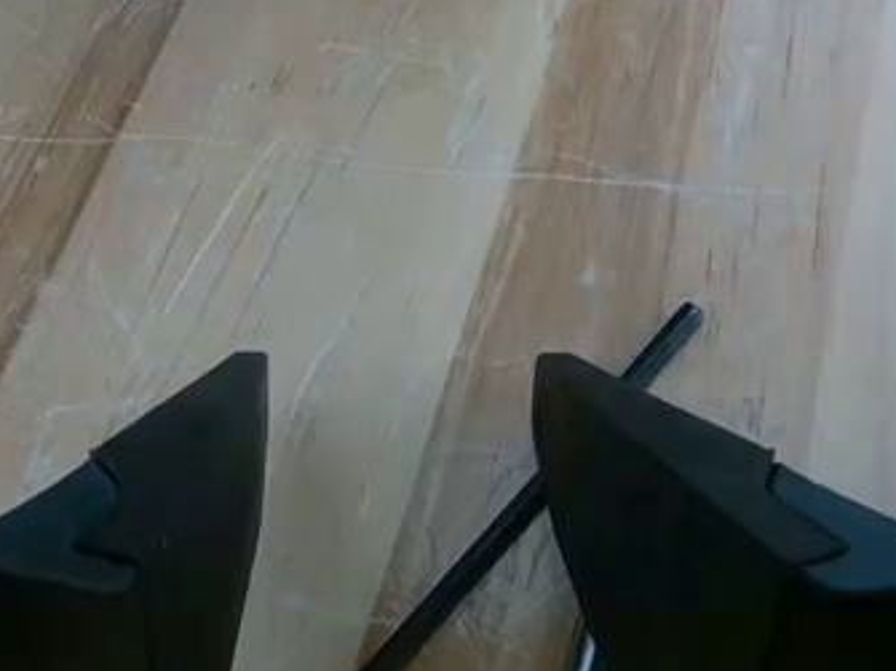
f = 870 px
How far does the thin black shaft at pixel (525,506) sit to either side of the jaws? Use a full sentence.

To line the gripper up with the thin black shaft at pixel (525,506), it needs to move 16 mm to the right.

